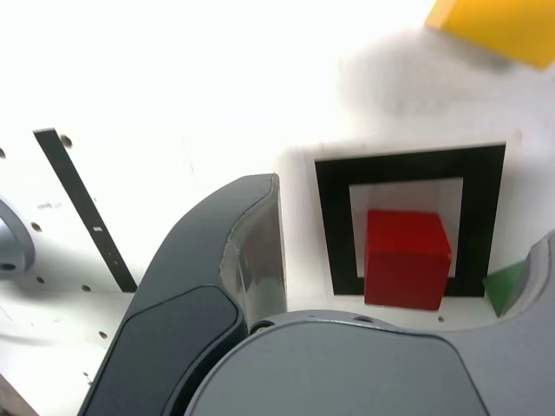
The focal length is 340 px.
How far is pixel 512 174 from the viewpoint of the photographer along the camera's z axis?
0.177 metres

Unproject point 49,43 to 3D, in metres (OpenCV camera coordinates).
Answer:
(-0.132, -0.097, 0.197)

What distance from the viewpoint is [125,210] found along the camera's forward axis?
251 millimetres

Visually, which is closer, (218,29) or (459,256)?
(218,29)

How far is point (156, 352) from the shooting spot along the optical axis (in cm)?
6.5

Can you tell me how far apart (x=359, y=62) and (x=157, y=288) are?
143 millimetres

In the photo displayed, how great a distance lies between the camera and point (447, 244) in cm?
17.1

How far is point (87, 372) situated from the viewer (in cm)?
40.1

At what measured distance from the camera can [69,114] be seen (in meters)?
0.219

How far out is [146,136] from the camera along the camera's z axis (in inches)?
8.44

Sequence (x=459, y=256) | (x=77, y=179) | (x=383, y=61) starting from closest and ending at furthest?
1. (x=383, y=61)
2. (x=459, y=256)
3. (x=77, y=179)

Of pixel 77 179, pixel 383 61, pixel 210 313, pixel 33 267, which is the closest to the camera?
pixel 210 313

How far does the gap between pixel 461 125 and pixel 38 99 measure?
255 millimetres

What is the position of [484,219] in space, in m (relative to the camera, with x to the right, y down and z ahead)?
(0.121, 0.006, 0.193)

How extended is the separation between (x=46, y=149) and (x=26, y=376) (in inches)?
14.93

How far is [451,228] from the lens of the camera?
0.200 metres

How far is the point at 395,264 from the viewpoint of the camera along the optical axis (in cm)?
17.3

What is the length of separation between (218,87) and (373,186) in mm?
105

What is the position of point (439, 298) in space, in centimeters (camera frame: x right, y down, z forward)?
(8.7, 4.8, 17.7)

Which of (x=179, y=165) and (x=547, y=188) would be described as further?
(x=179, y=165)

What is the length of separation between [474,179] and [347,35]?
0.102 m

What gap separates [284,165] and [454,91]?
0.316ft
